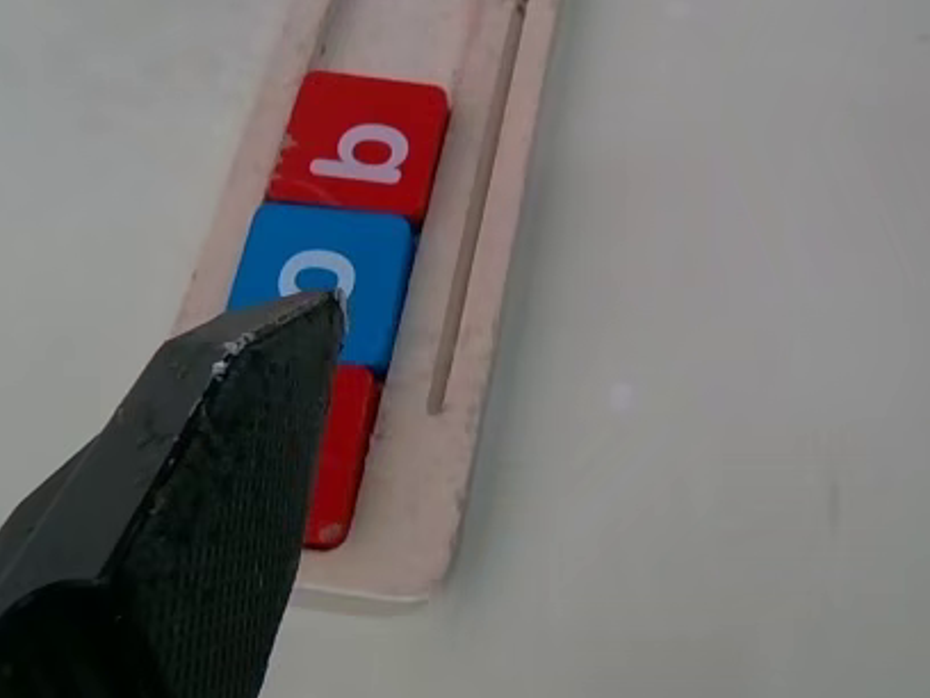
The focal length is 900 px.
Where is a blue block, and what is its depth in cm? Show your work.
Location: (304, 249)
Opposite edges: (242, 253), (402, 299)
Apparent size = sqrt((402 - 242)**2 + (299 - 253)**2) = 166 px
True size ~ 3.2 cm
Depth = focal length * true size / apparent size = 900 * 3.2 / 166 = 17.3 cm
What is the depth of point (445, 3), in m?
0.207
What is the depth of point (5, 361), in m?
0.167
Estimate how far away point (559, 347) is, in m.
0.173
